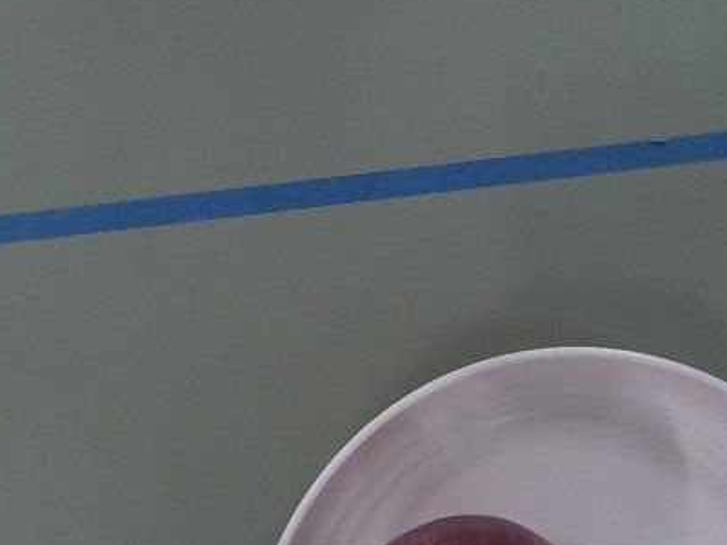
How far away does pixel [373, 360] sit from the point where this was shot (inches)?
10.2
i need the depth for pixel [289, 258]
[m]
0.264
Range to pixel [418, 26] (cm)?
27.7
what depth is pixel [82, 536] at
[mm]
249
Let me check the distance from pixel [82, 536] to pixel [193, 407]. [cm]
4.9
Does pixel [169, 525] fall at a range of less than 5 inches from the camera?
No
